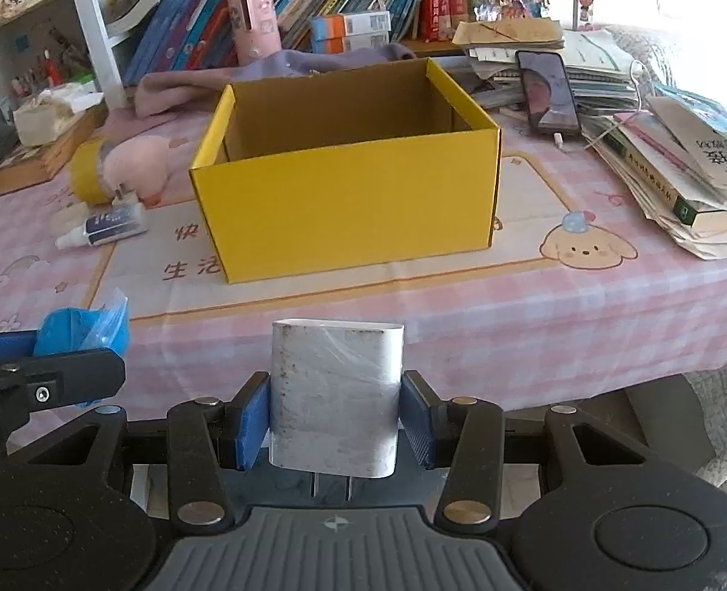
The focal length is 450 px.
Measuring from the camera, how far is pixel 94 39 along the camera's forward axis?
2.100 feet

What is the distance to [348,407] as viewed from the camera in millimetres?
130

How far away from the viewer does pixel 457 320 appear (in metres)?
0.359

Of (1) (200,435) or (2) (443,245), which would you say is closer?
(1) (200,435)

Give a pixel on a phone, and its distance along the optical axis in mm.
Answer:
(546, 91), 558 mm

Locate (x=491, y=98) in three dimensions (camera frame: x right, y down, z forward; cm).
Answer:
(19.6, -29.0, 61.6)

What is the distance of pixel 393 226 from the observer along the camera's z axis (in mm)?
371

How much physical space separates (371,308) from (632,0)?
1.240m

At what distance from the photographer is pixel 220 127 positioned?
0.398m

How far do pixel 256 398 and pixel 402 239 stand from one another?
0.281 metres

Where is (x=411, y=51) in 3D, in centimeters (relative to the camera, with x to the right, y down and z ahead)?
(8.6, -41.0, 68.9)

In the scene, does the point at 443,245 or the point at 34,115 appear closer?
the point at 443,245

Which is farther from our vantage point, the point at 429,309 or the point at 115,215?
the point at 115,215

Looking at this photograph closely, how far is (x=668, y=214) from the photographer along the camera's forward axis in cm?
40.2

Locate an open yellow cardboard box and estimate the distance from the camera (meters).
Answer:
(355, 209), 0.355 meters

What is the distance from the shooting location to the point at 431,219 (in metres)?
0.371

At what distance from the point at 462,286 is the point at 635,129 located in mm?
348

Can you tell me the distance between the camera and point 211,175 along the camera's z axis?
1.033ft

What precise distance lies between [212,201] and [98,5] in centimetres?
67.3

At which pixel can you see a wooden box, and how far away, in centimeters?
(45, 155), 59.0 centimeters

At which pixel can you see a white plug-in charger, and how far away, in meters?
(337, 392), 0.131 meters
